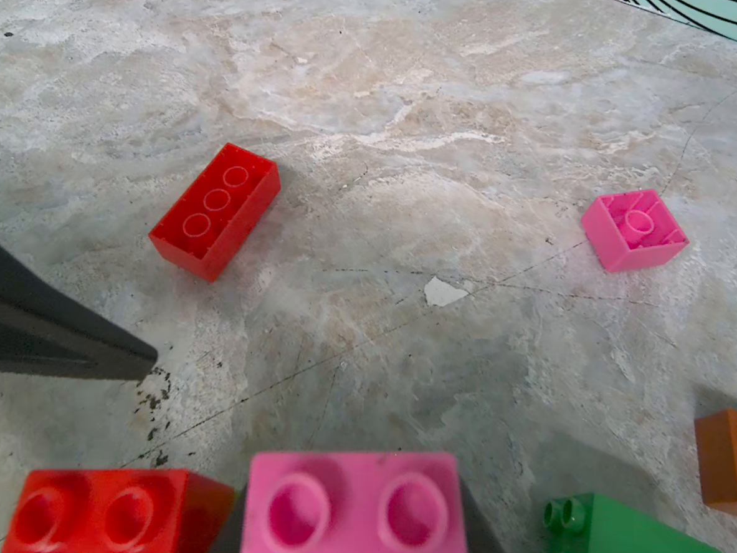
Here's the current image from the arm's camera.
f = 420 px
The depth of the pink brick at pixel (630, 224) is 20.5 cm.
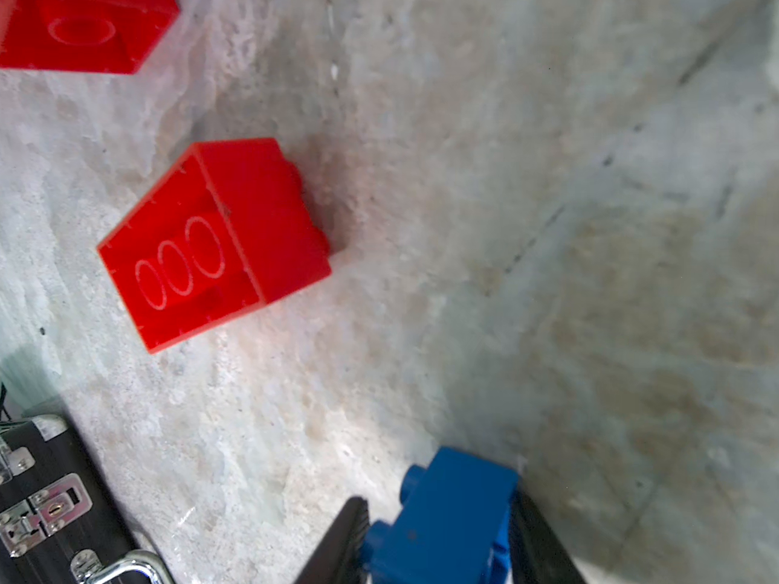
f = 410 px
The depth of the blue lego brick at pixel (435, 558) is 7.7 cm.
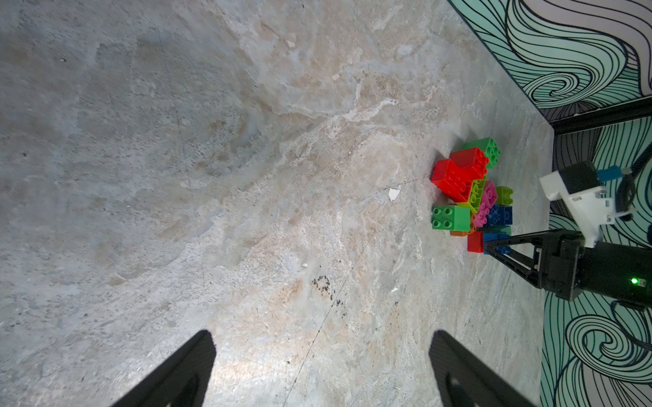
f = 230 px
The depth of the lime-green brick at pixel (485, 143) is 35.2 cm.
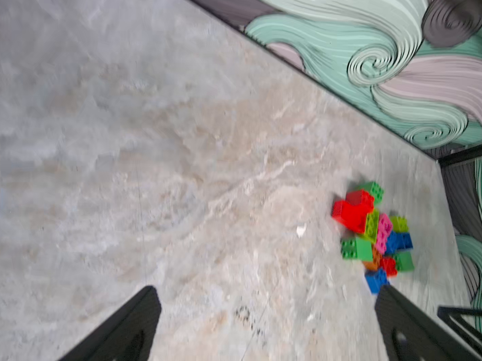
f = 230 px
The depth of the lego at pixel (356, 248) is 38.1 cm.
